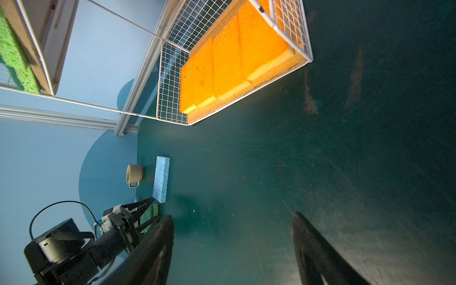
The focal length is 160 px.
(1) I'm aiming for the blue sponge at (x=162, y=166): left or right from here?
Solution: left
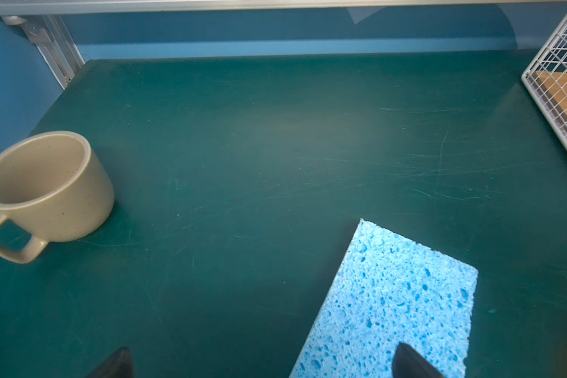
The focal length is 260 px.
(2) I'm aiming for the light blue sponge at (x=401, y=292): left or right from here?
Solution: right
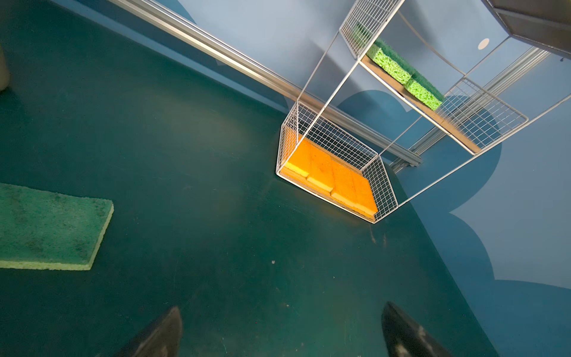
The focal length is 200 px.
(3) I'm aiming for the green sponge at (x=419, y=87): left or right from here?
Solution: right
